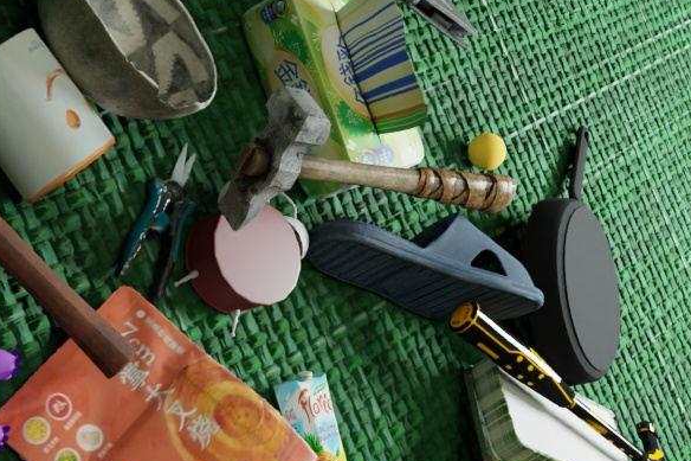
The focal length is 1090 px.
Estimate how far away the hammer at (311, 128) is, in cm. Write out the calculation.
Opposite edges: (219, 197), (513, 179)
True size parallel to the image plane ≈ 25.6 cm
Size in the image = √((513 - 219)² + (197 - 179)²) = 295 px
Depth = focal length × true size / size in the image = 1090 × 25.6 / 295 = 94.6 cm
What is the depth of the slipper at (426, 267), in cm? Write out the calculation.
Opposite edges: (312, 266), (524, 266)
True size parallel to the image plane ≈ 20.4 cm
Size in the image = 524 - 312 = 212 px
Depth = focal length × true size / size in the image = 1090 × 20.4 / 212 = 104.9 cm
